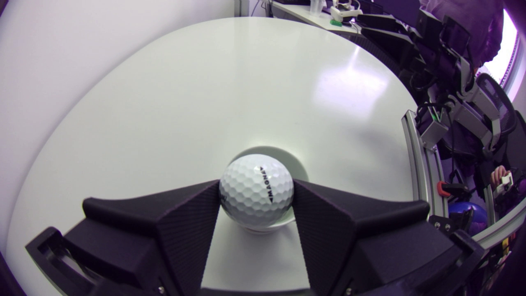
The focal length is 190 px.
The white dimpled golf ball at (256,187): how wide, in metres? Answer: Best guess: 0.049 m.
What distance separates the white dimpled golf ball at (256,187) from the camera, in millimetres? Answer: 109 mm, roughly.
